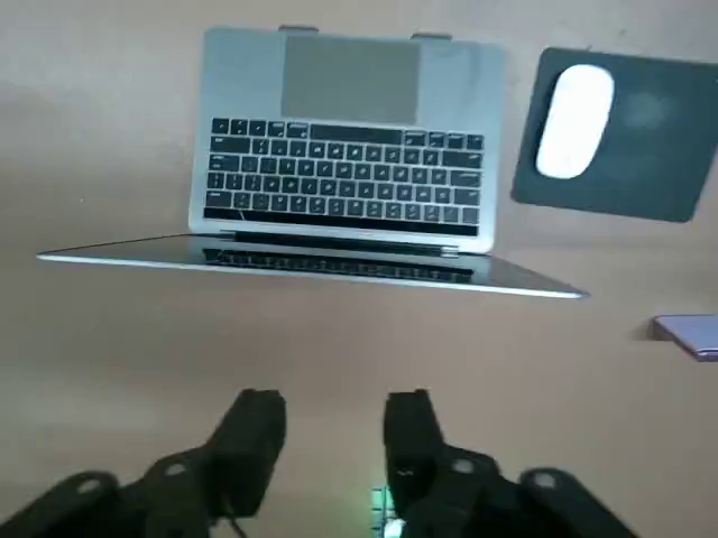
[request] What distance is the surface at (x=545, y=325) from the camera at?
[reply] 55.2 cm from the camera.
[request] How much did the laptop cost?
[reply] Can't tell from the photo.
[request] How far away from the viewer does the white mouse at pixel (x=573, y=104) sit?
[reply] About 45.2 cm from the camera.
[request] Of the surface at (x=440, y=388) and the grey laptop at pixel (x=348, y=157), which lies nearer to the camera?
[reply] The grey laptop at pixel (x=348, y=157) is closer.
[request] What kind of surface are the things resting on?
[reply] They are on a plain, smooth, light brown surface that looks like a tabletop.
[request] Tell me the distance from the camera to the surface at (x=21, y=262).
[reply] I'd estimate 56.4 cm.
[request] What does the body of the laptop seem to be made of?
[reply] It seems to be made of silvery metal.
